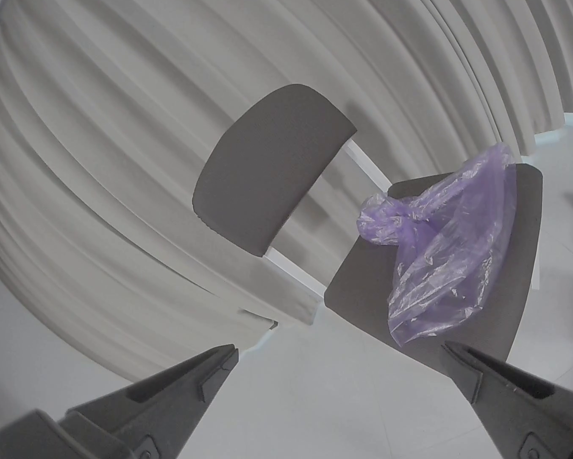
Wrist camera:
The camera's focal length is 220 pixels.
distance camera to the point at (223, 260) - 0.945 m
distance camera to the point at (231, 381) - 1.309 m
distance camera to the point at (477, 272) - 0.194 m
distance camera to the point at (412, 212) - 0.341 m
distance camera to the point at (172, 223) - 0.867 m
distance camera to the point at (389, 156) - 0.678 m
